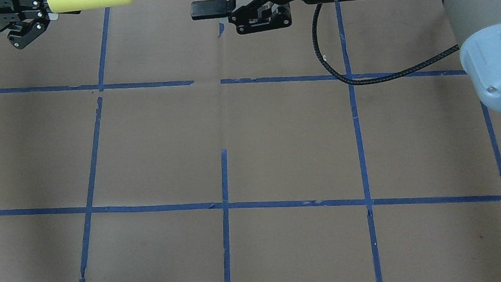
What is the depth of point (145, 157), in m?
0.83
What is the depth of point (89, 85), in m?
0.90
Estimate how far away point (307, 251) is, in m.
0.75
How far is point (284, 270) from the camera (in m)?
0.74
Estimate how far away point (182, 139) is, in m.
0.84
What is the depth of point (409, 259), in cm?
73.5
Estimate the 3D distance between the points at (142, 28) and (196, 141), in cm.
27.5
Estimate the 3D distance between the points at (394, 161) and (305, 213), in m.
0.19
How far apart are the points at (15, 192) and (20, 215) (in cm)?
4.1
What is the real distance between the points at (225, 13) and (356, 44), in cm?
51.3
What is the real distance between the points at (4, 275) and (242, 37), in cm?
60.7
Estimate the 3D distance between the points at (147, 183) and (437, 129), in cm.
53.6
